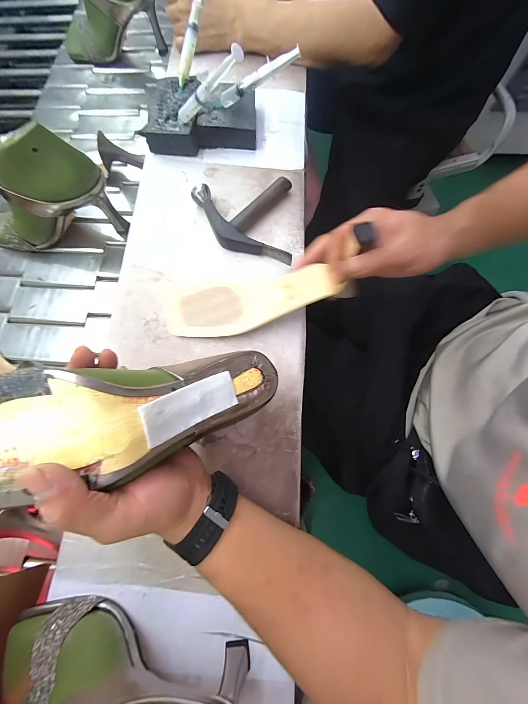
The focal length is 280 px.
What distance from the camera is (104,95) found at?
57.4 centimetres

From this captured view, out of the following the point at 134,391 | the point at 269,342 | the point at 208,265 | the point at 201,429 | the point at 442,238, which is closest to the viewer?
the point at 134,391

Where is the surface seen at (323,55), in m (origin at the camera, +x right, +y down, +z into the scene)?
(0.100, -0.497, 0.466)

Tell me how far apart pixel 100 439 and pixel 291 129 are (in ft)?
1.704

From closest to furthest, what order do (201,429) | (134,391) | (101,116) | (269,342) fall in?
(134,391) < (201,429) < (269,342) < (101,116)

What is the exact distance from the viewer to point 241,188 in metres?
0.415

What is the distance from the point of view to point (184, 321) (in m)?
0.354

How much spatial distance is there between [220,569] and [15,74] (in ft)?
3.335

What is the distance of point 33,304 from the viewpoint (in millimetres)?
436

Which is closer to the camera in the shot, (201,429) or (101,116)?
(201,429)

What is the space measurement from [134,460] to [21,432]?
0.215 ft

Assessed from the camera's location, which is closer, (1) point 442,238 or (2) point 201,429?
(2) point 201,429

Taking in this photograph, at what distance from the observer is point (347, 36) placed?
1.452 feet

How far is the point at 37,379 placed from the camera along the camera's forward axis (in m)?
0.169

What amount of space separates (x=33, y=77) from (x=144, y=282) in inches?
25.72

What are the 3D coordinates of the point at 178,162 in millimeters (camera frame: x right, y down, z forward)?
(-133, -297, 436)

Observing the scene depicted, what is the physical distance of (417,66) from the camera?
535mm

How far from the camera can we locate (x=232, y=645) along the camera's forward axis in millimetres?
255

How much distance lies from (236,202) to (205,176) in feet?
0.221

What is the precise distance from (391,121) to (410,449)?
66.0cm

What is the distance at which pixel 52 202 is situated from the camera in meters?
0.382

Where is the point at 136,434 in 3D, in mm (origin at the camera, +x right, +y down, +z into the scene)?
(-83, 54, 181)

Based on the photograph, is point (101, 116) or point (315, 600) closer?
point (315, 600)
